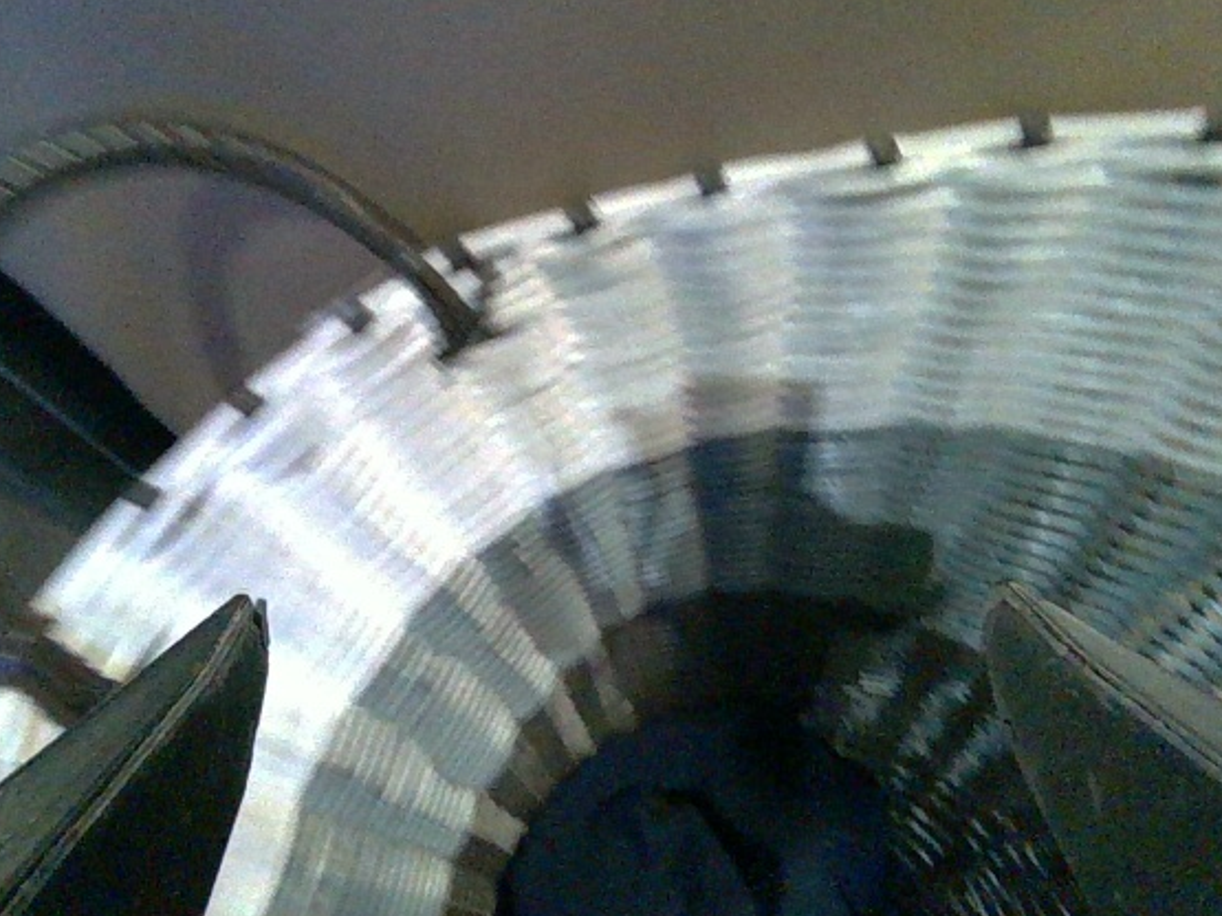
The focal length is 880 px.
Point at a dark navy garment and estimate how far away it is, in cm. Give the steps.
Location: (670, 842)
Endpoints: (531, 818), (881, 818)
Span in the image = 881 - 531 = 350 px
True span ≈ 17.0 cm
Depth = focal length · true span / span in the image = 880 · 17.0 / 350 = 42.7 cm
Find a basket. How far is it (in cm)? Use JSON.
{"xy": [485, 470], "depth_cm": 29.3}
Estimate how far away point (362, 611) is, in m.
0.288
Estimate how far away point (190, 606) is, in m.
0.235
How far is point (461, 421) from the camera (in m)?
0.273
